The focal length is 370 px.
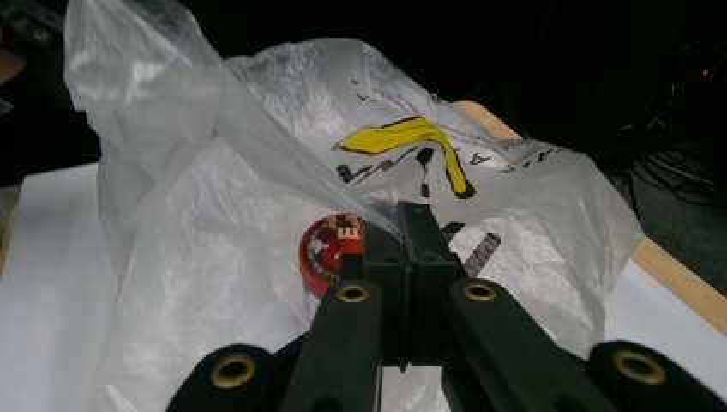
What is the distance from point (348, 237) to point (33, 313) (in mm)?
249

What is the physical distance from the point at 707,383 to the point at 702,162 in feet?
5.848

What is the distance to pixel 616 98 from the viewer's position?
4.219 ft

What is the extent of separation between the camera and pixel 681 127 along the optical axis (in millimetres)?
1590

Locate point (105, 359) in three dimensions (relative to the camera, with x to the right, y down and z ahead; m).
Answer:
(-0.179, 0.107, 0.257)

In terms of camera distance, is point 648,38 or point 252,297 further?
point 648,38

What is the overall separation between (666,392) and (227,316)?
278mm

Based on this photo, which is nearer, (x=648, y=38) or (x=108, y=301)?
(x=108, y=301)

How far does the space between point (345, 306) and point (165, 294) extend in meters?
0.269

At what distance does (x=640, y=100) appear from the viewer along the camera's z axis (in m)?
1.313

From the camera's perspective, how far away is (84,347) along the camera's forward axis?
0.264 meters

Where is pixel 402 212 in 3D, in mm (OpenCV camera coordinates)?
(13, 2, 119)

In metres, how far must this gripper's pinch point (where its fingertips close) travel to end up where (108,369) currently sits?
0.253

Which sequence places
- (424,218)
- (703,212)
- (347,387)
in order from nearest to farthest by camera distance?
(347,387), (424,218), (703,212)

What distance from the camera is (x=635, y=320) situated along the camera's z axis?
29.8 centimetres

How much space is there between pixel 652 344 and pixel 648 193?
142.7 cm

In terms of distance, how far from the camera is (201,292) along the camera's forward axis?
0.289 meters

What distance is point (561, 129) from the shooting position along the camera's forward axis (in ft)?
4.647

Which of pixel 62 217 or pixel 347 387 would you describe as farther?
pixel 62 217

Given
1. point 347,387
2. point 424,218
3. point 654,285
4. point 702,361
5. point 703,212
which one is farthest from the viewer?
point 703,212

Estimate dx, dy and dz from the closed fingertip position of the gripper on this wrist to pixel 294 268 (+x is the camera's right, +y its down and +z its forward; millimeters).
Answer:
(-65, 44, 190)

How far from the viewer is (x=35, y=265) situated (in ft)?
1.016

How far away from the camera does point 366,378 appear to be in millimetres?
51

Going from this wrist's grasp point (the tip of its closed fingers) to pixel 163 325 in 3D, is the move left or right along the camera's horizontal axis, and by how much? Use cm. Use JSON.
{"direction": "left", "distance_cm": 15.6}

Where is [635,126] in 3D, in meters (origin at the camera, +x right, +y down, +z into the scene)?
(1.051, -0.307, 1.427)

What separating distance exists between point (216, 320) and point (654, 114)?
1.786 metres

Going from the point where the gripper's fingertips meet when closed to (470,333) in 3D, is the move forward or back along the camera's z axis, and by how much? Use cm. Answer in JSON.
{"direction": "back", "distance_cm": 5.1}
